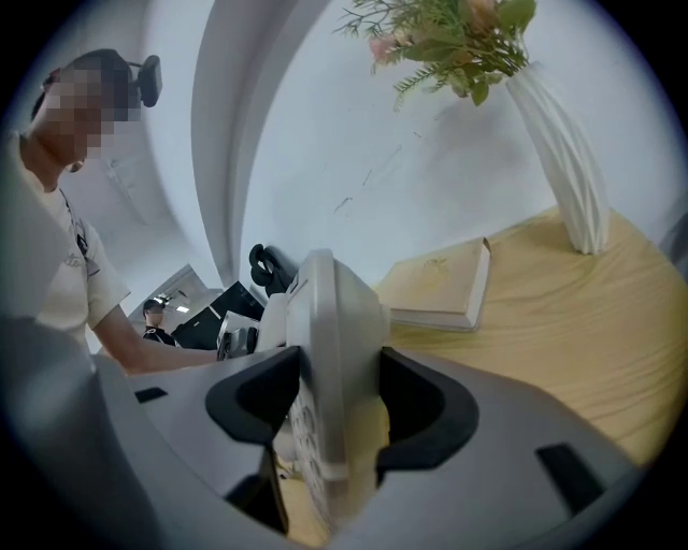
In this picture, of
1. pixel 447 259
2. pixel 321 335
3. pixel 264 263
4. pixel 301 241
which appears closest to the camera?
pixel 321 335

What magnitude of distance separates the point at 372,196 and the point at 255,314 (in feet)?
5.39

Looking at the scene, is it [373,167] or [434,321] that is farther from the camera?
[373,167]

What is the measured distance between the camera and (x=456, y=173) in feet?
0.77

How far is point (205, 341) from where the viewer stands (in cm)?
106.9

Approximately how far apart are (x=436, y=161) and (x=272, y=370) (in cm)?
36.7

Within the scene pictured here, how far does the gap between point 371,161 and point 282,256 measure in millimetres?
635

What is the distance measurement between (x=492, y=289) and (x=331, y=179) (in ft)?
1.35

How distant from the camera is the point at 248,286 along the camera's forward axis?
68.84 inches

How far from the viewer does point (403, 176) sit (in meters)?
0.29

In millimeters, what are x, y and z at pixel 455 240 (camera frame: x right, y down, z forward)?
(245, -68, 310)

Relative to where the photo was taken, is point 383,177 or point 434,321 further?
point 383,177

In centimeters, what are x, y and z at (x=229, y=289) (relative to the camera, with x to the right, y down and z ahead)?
(-112.2, 18.0, 141.4)

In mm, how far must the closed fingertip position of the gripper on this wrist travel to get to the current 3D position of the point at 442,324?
178

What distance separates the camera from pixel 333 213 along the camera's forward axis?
0.45 m

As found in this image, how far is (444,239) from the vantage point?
1.059ft

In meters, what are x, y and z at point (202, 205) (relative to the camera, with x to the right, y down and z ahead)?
(-0.694, -0.326, 0.623)

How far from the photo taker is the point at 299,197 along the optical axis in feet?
1.57

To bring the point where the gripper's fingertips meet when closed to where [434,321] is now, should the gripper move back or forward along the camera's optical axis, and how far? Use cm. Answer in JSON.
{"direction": "forward", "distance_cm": 10.3}

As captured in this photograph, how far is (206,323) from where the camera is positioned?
3.690 feet

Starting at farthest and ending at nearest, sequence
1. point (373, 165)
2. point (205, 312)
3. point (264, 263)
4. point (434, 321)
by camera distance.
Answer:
1. point (205, 312)
2. point (264, 263)
3. point (373, 165)
4. point (434, 321)

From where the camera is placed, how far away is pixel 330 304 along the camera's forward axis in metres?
0.08

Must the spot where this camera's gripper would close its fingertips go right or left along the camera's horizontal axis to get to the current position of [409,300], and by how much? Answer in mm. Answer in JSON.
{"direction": "right", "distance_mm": 113}

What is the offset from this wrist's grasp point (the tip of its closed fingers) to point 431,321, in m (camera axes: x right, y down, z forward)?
(0.137, 0.021, 0.108)

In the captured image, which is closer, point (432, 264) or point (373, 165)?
point (432, 264)

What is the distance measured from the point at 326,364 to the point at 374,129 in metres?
0.38

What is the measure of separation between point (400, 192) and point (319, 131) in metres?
0.24
